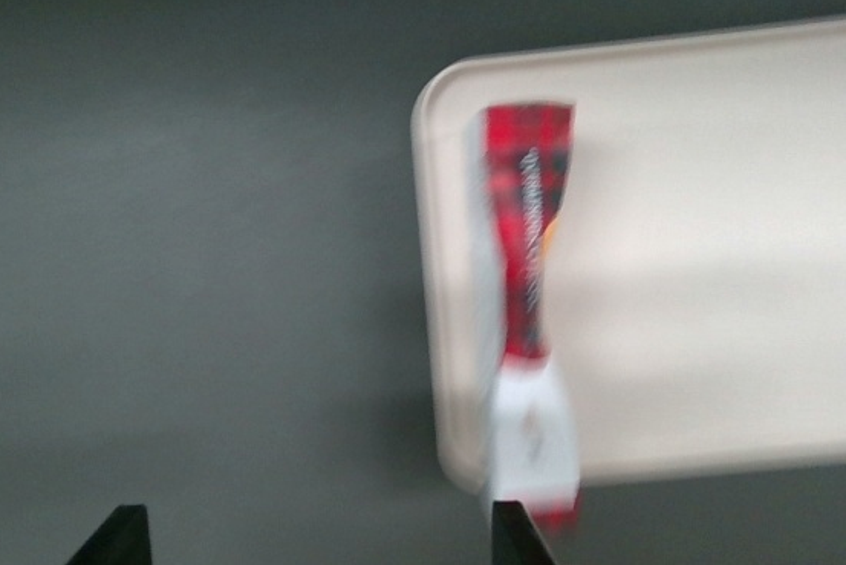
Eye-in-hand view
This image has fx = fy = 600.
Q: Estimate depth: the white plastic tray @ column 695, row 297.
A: Roughly 367 mm from the viewpoint.
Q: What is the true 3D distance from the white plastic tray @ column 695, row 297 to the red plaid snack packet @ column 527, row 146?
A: Roughly 154 mm.
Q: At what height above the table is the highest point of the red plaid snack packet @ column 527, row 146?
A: It reaches 44 mm.
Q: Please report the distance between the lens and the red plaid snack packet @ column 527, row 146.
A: Roughly 313 mm from the viewpoint.
